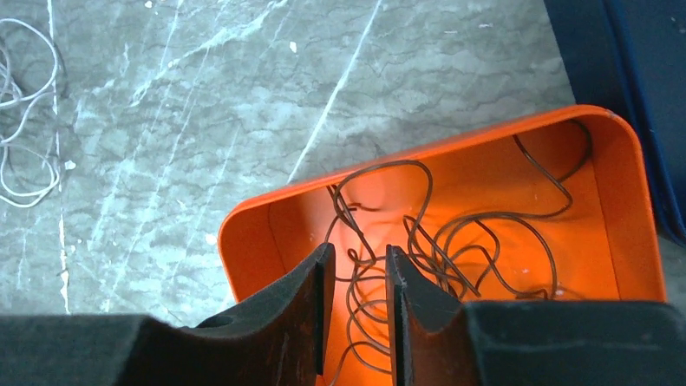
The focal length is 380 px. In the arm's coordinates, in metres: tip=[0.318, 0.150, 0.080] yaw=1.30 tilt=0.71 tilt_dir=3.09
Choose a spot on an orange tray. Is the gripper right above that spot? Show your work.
Orange tray: at (626, 217)
Where the gripper would land: (387, 217)
Offset right in the picture ≈ 0.110 m
Offset up in the picture ≈ 0.012 m
Picture right, in the arm's axes = (cos(yaw), sin(yaw)) = (cos(1.30), sin(1.30)) = (0.267, 0.964)
Picture up, in the arm's axes = (-sin(yaw), cos(yaw)) = (-0.964, 0.267)
Move = offset right · picture right + offset up · picture up = 0.110 · (0.267, 0.964) + 0.012 · (-0.964, 0.267) = (0.018, 0.109) m
New position = tip + move = (0.318, 0.150) + (0.018, 0.109) = (0.336, 0.259) m
Distance to move = √(0.018² + 0.109²) = 0.110 m
Lined up (within 0.02 m)? 0.110 ≥ 0.02, so no
